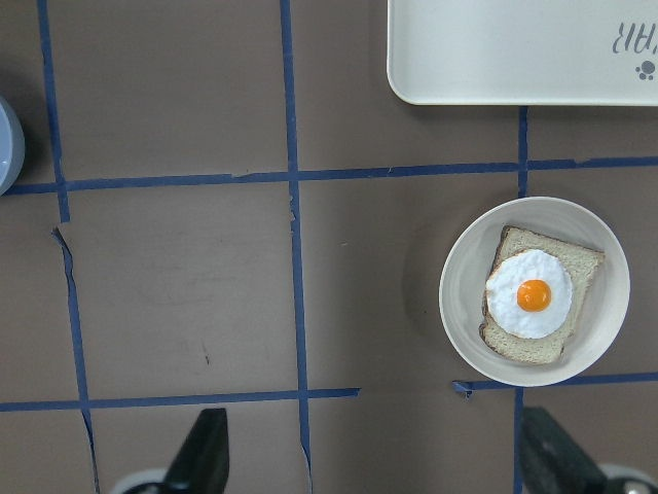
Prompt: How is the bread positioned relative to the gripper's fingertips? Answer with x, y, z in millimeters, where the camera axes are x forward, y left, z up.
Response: (333, -246, 42)

